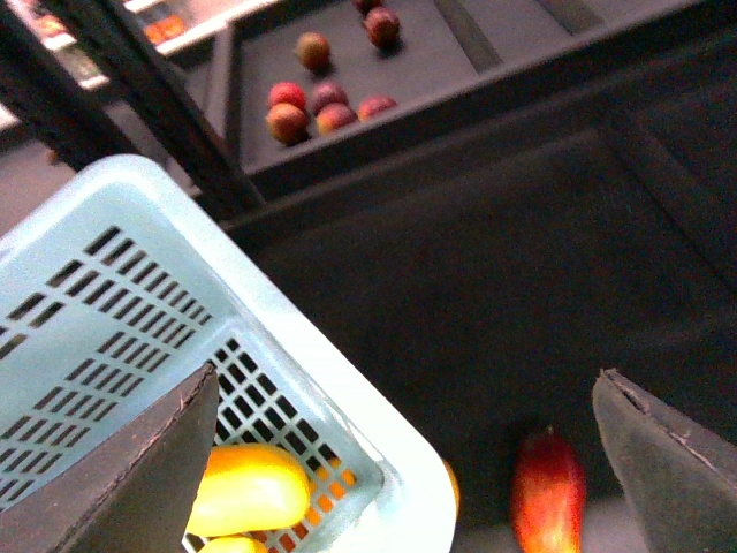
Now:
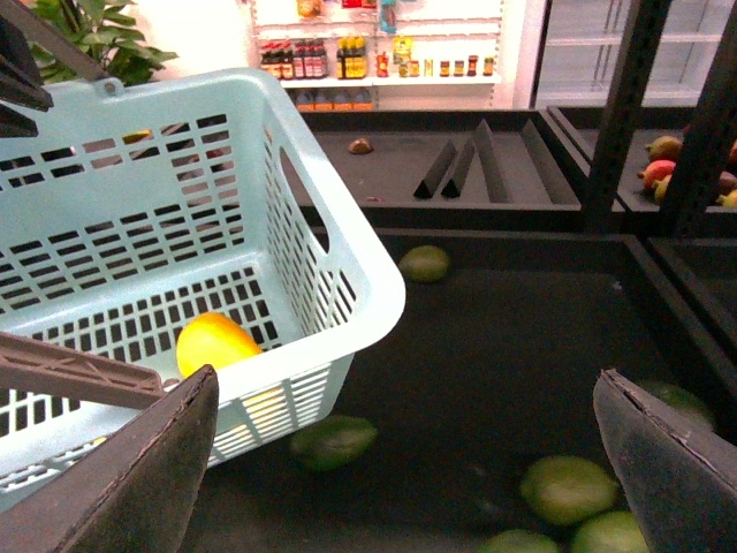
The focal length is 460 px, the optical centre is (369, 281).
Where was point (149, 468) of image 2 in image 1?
on the gripper
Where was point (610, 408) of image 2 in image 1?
on the gripper
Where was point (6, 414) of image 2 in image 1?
out of view
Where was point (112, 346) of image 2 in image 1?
hidden
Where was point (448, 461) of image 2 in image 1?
hidden
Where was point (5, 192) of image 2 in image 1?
out of view
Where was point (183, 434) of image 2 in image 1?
on the gripper
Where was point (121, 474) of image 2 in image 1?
on the gripper
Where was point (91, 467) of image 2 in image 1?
on the gripper
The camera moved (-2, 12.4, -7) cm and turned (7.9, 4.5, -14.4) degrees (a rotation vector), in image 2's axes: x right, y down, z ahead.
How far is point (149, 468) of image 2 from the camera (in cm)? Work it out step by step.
In image 1: it moves with the camera, so can't triangulate
Depth ≈ 7.2 cm
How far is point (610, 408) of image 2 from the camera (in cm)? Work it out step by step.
In image 1: it moves with the camera, so can't triangulate
Depth ≈ 9.3 cm
